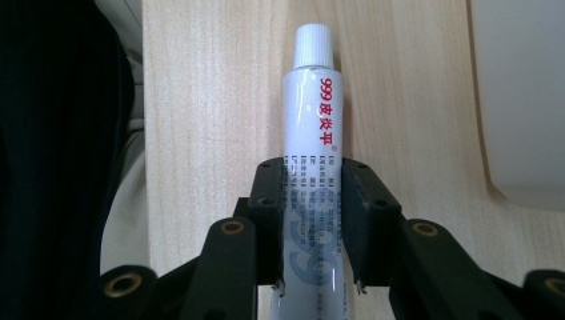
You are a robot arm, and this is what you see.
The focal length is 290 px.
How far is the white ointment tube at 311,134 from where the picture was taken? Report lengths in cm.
8.1
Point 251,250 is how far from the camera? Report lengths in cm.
6.0
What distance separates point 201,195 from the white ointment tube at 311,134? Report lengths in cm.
5.8
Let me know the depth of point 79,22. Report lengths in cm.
17.8
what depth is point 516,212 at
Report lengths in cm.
10.9
